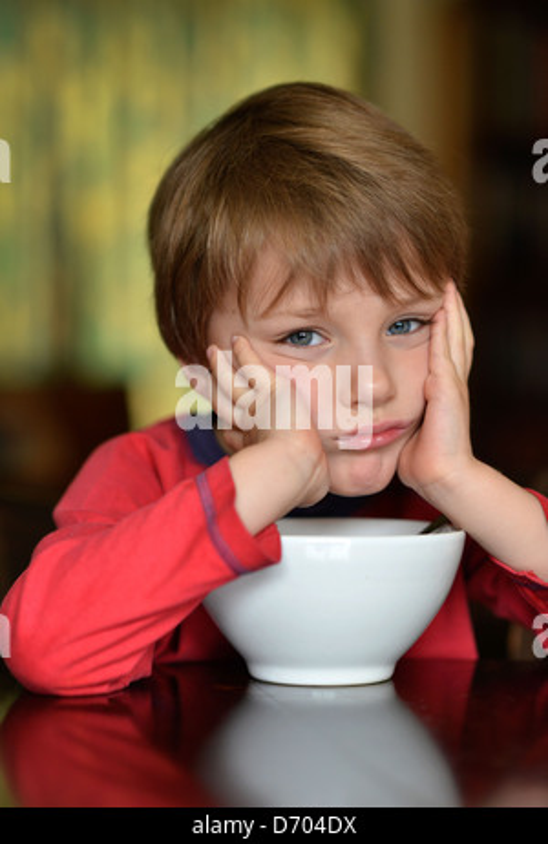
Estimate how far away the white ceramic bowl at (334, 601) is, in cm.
97.0
